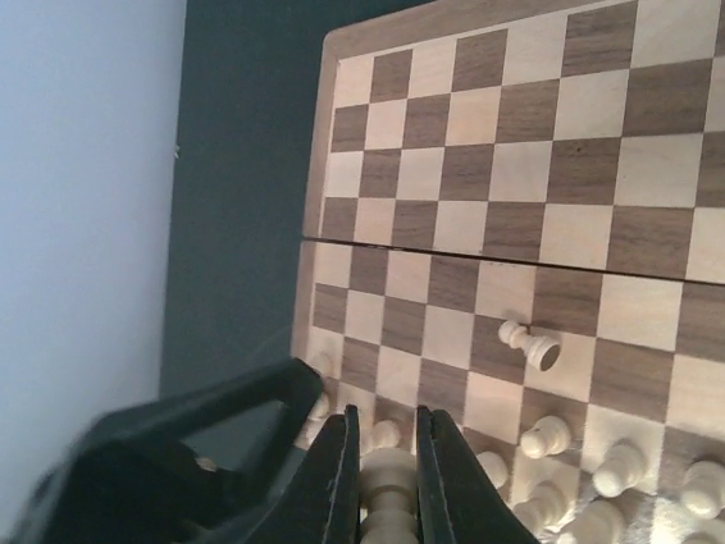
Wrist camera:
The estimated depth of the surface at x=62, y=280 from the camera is 53.7 centimeters.
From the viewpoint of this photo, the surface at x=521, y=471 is 23.9 centimeters away.
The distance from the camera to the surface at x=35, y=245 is 51.7 centimeters.
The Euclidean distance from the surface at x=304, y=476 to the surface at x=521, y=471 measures 20.3 centimeters.
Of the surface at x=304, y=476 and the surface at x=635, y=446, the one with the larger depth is the surface at x=635, y=446.
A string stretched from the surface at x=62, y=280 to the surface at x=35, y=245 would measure 4.5 centimeters.
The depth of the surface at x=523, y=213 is 24.2 centimeters.
